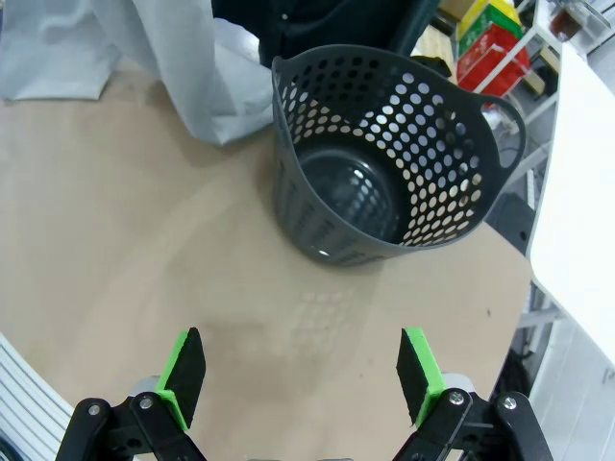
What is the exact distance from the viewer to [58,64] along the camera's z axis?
1.525 ft

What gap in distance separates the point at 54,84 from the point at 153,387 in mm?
626

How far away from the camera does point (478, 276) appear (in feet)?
1.712

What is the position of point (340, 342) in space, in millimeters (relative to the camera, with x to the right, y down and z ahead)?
(42, 135, 444)

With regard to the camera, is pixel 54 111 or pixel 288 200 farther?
pixel 54 111

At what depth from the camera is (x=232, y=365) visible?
1.330 feet

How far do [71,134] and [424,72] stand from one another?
51.0cm

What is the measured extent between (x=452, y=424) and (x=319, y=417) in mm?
381

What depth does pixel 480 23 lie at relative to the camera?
5.764 ft

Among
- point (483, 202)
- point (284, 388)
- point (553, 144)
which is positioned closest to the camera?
point (483, 202)

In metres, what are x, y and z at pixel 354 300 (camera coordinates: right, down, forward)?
(0.062, 0.082, 0.464)

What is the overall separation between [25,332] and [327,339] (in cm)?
41.8

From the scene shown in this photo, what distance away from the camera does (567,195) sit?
0.646m

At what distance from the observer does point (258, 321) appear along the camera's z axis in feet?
1.406

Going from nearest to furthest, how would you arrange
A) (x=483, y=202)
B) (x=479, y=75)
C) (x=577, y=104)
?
(x=483, y=202) < (x=577, y=104) < (x=479, y=75)

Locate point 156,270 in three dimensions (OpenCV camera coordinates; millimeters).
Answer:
(-195, 40, 417)

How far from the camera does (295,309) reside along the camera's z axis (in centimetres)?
44.4

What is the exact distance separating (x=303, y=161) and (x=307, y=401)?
32.9 centimetres

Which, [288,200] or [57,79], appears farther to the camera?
[57,79]

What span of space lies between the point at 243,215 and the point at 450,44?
2322mm

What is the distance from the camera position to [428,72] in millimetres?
353

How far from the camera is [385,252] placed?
314mm

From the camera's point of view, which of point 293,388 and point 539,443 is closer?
point 539,443
